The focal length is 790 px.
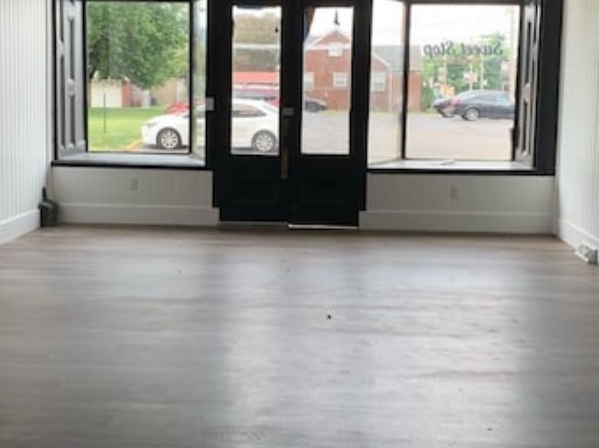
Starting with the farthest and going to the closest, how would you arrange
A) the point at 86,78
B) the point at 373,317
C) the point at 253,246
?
the point at 86,78 > the point at 253,246 > the point at 373,317

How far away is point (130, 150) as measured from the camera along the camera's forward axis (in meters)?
8.68

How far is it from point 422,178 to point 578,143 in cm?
156

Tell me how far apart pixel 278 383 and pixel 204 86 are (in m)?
5.00

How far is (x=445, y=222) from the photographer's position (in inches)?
323

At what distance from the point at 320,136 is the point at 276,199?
2.64 feet

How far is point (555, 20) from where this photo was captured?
25.8 ft

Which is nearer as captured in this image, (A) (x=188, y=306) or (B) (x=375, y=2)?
(A) (x=188, y=306)

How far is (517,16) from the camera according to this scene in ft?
27.0

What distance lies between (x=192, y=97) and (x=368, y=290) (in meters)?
3.64

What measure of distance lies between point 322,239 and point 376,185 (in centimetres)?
97

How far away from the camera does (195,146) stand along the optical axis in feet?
28.1

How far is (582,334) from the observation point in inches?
188

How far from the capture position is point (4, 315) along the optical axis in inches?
194

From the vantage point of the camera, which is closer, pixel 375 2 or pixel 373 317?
pixel 373 317

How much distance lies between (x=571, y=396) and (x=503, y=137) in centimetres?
505

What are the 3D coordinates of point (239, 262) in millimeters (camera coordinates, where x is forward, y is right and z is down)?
(6562, -494, 313)

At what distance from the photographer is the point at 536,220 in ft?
26.7

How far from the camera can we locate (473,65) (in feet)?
27.2

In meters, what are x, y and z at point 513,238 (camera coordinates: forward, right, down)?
(7.93, 2.11, 0.13)

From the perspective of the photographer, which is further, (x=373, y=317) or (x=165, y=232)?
(x=165, y=232)

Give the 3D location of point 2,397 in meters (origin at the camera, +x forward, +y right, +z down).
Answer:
(3.63, -1.35, 0.79)

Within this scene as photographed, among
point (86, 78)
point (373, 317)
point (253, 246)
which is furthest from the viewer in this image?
point (86, 78)
